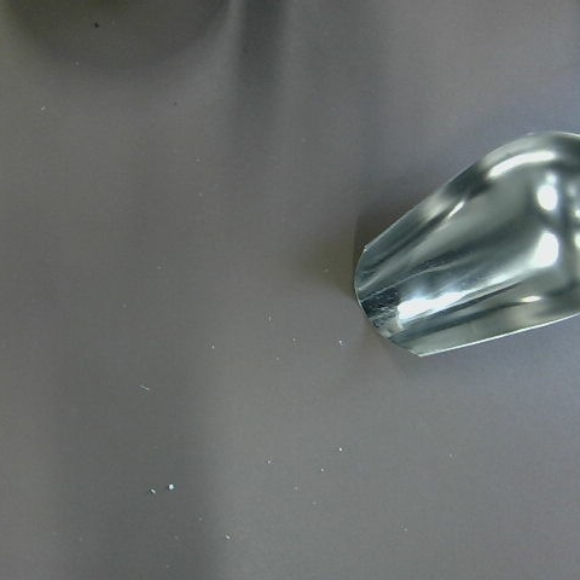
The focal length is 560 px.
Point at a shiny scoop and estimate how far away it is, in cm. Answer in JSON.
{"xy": [518, 244], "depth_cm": 30.5}
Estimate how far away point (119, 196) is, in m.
0.329
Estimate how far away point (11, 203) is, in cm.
32.9
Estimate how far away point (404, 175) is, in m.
0.328
